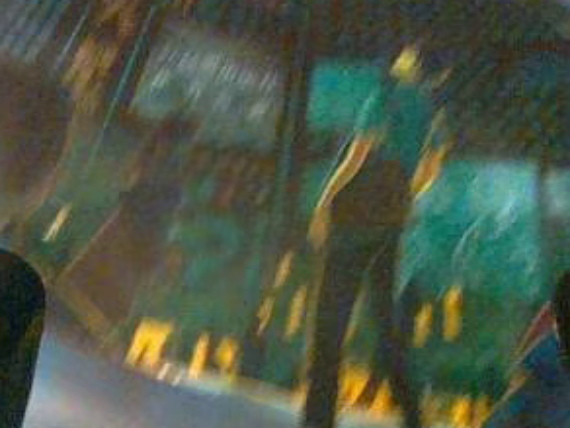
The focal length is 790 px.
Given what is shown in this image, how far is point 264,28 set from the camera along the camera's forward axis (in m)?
0.143

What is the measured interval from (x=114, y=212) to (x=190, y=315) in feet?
0.072

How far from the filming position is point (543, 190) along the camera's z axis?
135 millimetres

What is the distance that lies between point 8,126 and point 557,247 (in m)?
0.094

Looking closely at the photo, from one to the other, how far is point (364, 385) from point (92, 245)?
0.163 ft

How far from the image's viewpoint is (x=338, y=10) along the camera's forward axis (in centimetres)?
14.5

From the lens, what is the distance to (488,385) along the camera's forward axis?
0.414ft

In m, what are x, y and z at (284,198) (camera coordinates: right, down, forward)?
(0.000, -0.003, 0.133)

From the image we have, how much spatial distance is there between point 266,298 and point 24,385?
4.7 cm

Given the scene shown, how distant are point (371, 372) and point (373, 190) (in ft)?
0.098

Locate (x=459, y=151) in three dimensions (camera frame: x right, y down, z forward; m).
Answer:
(0.030, -0.011, 0.136)

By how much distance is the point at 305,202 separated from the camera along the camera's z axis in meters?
0.133

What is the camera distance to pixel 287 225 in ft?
0.434

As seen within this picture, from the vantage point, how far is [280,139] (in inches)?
5.37

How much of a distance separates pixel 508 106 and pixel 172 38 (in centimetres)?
6.0

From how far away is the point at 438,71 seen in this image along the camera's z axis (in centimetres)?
14.2

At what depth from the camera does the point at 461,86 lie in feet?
0.462

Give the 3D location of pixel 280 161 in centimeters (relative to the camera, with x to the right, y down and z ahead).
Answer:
(-0.1, -0.9, 13.5)
